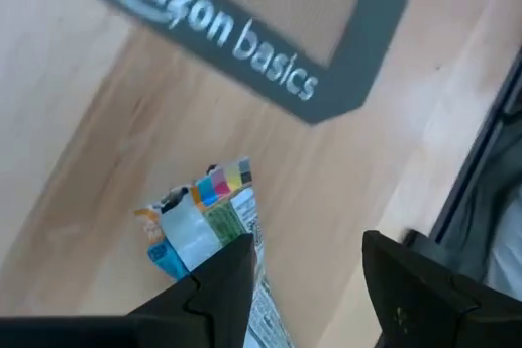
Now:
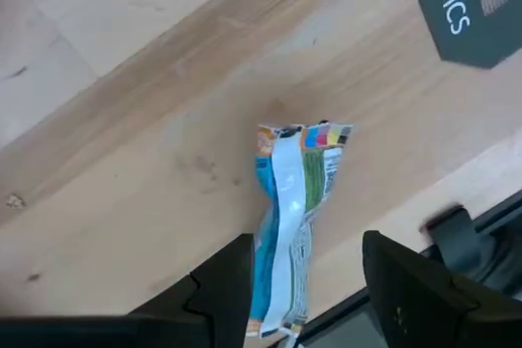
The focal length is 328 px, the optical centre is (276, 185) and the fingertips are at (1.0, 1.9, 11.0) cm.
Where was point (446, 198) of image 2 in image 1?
[399, 226]
